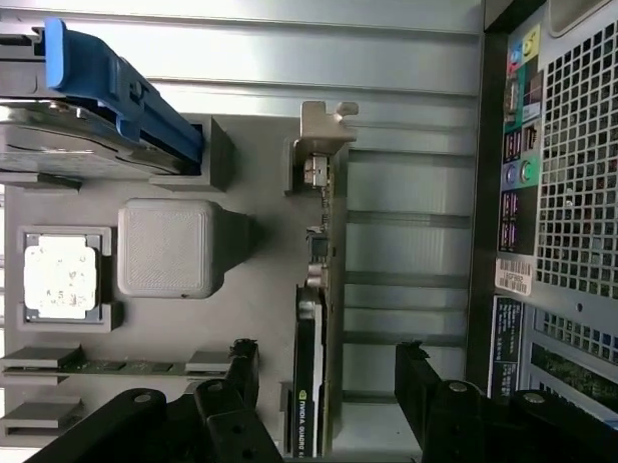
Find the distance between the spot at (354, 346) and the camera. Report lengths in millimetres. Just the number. 260
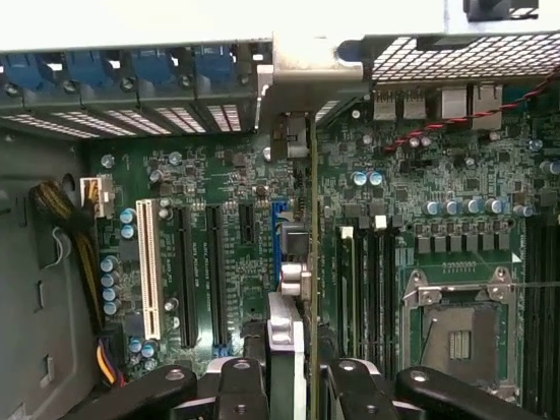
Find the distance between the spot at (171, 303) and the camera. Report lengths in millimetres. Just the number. 244
